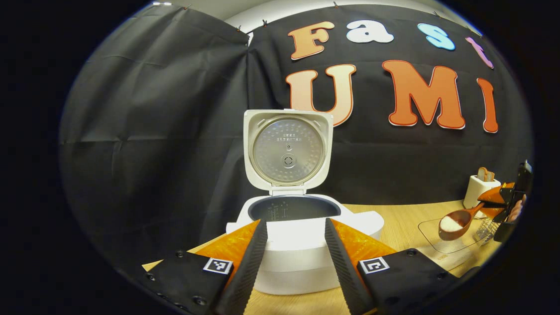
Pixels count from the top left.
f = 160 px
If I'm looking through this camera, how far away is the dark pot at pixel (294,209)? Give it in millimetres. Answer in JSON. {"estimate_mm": 442}
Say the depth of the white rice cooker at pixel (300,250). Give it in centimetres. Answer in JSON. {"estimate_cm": 13.4}
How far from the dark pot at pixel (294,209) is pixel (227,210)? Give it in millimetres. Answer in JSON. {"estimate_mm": 457}
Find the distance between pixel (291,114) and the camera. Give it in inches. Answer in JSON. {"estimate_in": 15.6}
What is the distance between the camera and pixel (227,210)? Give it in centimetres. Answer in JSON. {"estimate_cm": 74.4}
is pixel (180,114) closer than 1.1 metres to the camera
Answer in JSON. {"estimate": true}
